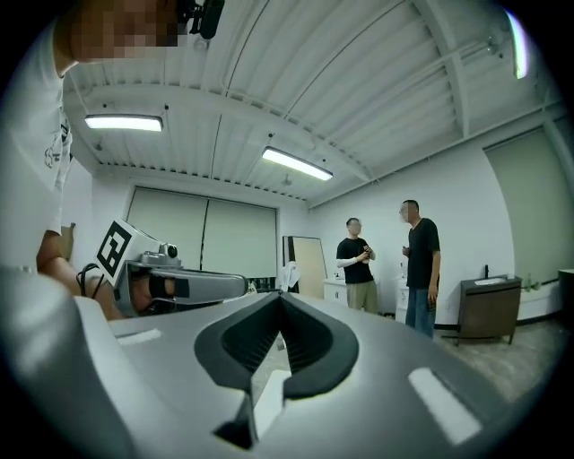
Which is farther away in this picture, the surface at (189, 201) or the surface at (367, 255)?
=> The surface at (189, 201)
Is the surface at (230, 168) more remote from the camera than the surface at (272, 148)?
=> Yes
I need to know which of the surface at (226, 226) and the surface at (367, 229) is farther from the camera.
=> The surface at (226, 226)
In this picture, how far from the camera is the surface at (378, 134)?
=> 1.58 m
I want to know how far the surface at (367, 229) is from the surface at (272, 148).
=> 2.46 m
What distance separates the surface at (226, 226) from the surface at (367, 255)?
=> 2.94 m
